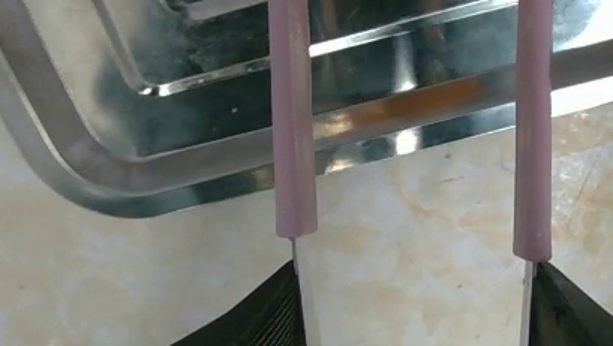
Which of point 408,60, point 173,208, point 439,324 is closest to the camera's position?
point 408,60

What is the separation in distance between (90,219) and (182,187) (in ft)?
0.145

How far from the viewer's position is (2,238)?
273 millimetres

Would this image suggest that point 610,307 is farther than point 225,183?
Yes

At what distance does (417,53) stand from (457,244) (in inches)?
3.23

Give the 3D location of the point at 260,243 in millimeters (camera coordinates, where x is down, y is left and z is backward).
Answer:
(28, 17, -266)

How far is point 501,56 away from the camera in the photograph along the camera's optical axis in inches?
8.85

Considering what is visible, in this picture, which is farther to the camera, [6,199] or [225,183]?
[6,199]

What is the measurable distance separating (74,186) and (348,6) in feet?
0.384

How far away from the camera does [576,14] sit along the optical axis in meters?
0.217

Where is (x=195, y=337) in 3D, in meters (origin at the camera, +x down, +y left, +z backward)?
(0.025, 0.017, -0.103)

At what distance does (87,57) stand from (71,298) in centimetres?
10.4

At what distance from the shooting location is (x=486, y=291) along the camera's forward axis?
0.268 metres

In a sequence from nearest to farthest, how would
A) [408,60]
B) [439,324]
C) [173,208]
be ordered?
1. [408,60]
2. [173,208]
3. [439,324]

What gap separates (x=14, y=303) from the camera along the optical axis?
0.939ft

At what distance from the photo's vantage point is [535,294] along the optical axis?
0.129 metres

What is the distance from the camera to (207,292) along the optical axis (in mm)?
278

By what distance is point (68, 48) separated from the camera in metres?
0.238

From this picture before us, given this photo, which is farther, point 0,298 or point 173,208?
point 0,298

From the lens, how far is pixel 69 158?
246 mm

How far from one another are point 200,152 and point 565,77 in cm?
13.6

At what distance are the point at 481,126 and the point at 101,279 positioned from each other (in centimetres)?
16.5

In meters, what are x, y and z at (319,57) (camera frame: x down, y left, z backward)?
(-0.040, -0.006, -0.232)
